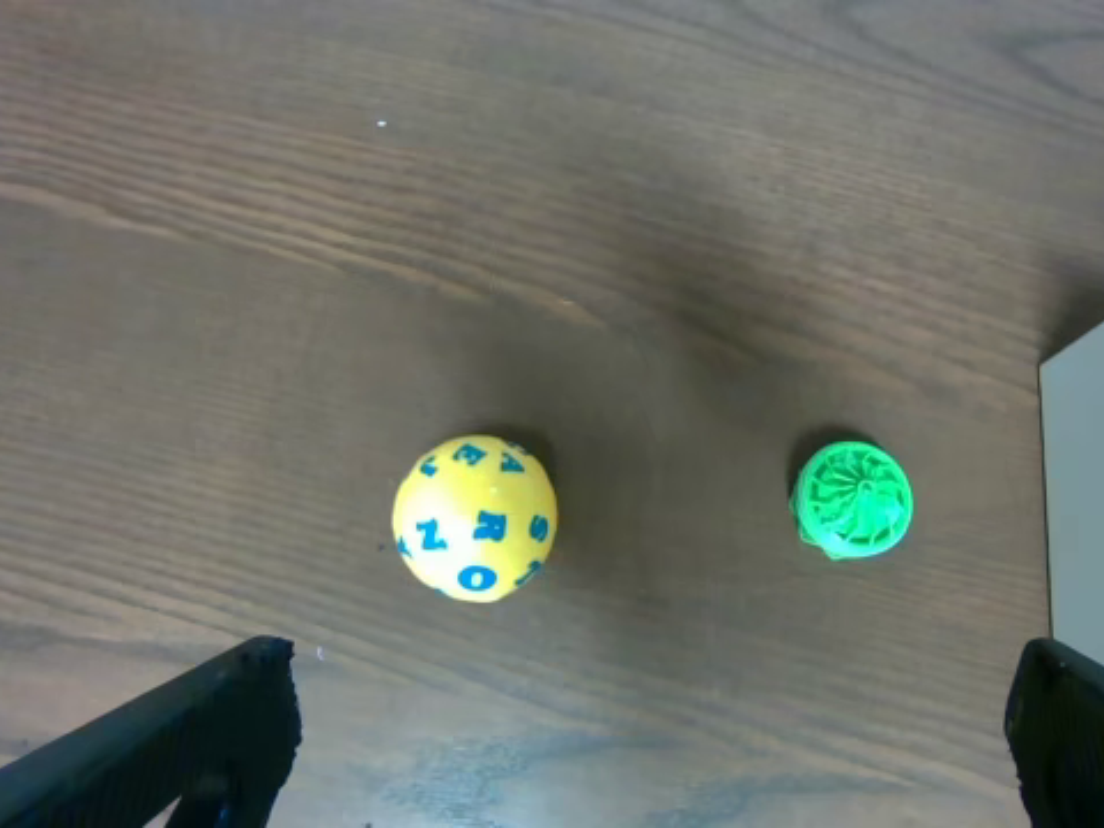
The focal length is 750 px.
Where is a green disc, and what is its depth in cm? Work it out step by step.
Pixel: (854, 493)
Opposite edges: (792, 500), (911, 500)
Size in pixels = 911 - 792 = 119 px
Actual size ≈ 5.2 cm
Distance from the camera = focal length · actual size / size in pixels = 750 · 5.2 / 119 = 32.8 cm
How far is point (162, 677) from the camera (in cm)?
30.7
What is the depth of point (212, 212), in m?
0.38
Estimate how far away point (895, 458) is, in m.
0.37
